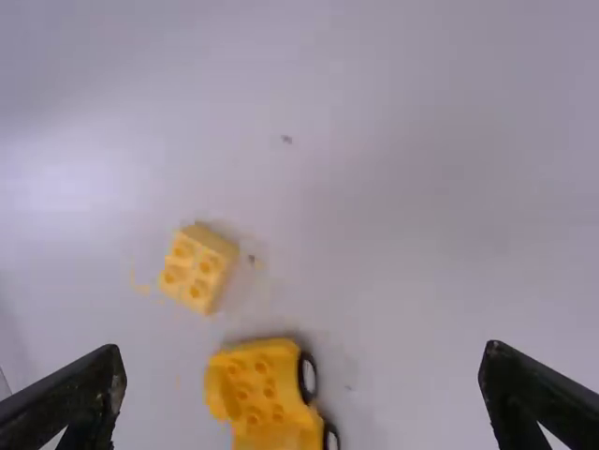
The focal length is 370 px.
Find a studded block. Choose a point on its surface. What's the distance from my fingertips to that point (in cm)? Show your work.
Where the fingertips would meet: pixel (303, 364), depth ≈ 9.5 cm
Studded block: pixel (197, 268), depth ≈ 19.0 cm
Forward = object depth − fingertip depth = 19.0 − 9.5 = 9.5 cm
Right of the fingertips ≈ -5.4 cm
Down from the fingertips ≈ -1.5 cm
Total distance = √(forward² + right² + down²) = √(9.5² + (-5.4)² + (-1.5)²) = 11.0 cm
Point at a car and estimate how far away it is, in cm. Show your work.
Pixel: (265, 394)
Edges: (203, 393), (301, 393)
Apparent span = 301 − 203 = 98 px
Actual span ≈ 5.4 cm
Depth = focal length × actual span / apparent span = 370 × 5.4 / 98 = 20.4 cm
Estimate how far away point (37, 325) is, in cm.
25.5
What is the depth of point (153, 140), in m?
0.201
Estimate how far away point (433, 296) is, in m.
0.188
